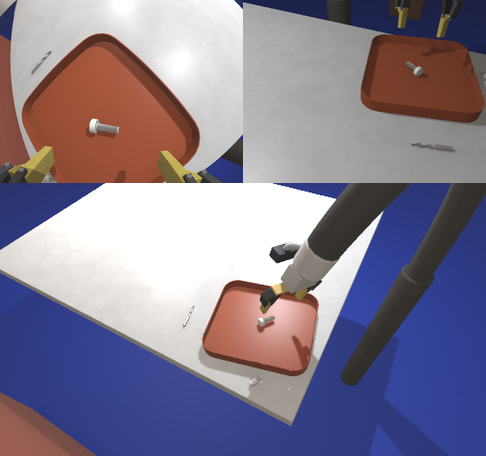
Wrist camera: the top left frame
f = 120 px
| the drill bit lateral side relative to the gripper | left |
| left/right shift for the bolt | left 0.6 centimeters |
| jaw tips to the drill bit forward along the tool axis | 16.2 centimeters |
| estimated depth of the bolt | 18.1 centimeters |
